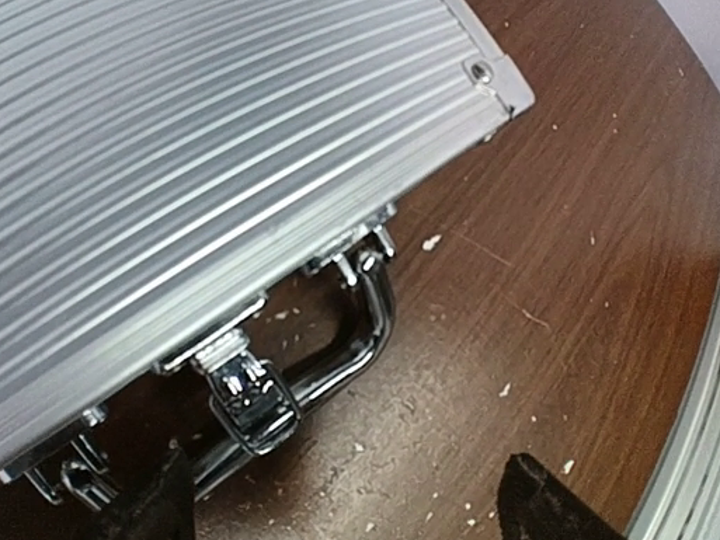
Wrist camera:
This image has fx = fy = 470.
Going straight to the curved metal handle at (365, 316) from the small chrome latch at (249, 400), does the wrist move toward the image's left or right side? right
Moving your eyes upward from the bottom of the picture, which do you hit first: the curved metal handle at (365, 316) or the small chrome latch at (249, 400)? the small chrome latch
True or false: from the camera, it is false that the curved metal handle at (365, 316) is right of the small chrome latch at (249, 400)? false
